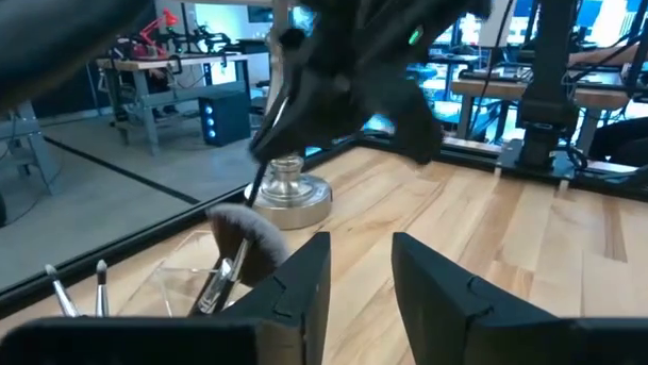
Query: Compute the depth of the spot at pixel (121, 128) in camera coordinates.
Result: 4036 millimetres.
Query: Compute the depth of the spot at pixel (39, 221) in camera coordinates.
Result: 2285 millimetres.
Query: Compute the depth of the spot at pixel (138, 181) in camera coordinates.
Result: 2897 millimetres.
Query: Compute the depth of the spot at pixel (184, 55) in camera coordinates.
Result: 3474 millimetres.
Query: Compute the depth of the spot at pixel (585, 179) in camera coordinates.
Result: 568 millimetres.
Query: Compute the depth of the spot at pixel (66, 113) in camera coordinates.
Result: 4251 millimetres.
